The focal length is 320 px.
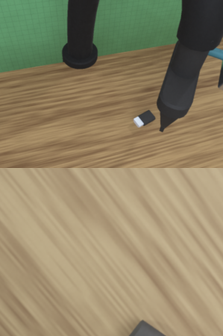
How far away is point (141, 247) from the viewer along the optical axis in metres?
0.196

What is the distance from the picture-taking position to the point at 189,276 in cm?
19.5

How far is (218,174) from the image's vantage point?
18.3 cm

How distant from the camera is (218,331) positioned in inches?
7.83
